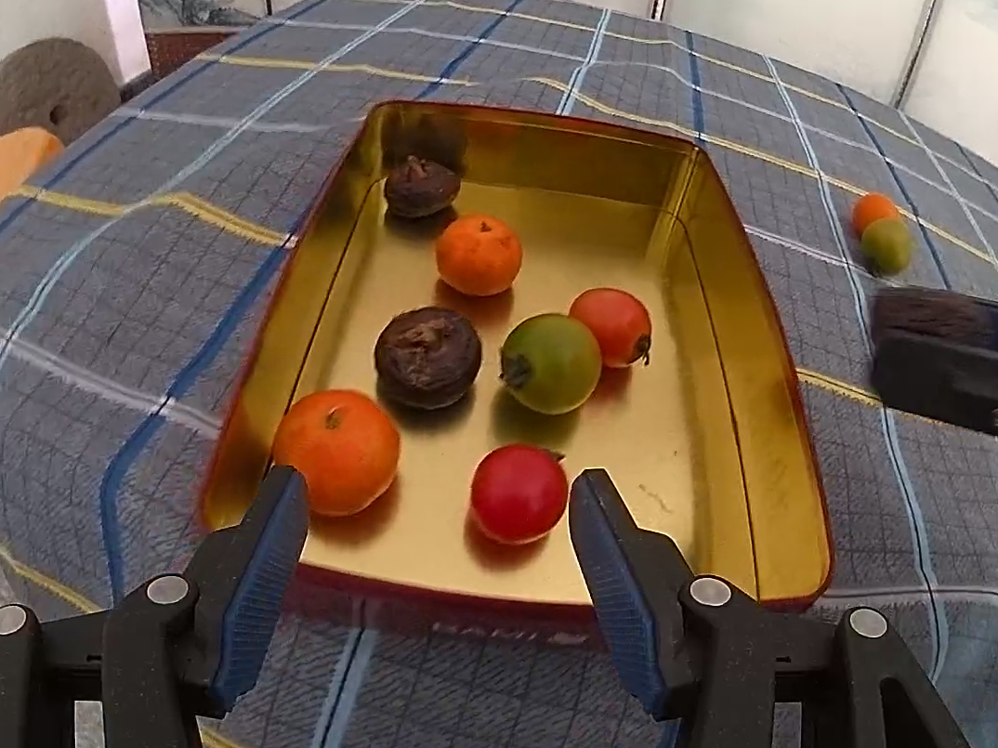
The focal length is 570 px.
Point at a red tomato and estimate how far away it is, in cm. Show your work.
Position in the image: (518, 494)
Endpoints: (518, 444), (518, 543)
Size in the image = 543 - 444 = 99 px
True size ≈ 3.0 cm
Depth = focal length × true size / size in the image = 570 × 3.0 / 99 = 17.3 cm
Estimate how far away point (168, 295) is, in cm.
24.8
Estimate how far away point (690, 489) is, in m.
0.190
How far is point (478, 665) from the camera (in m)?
0.150
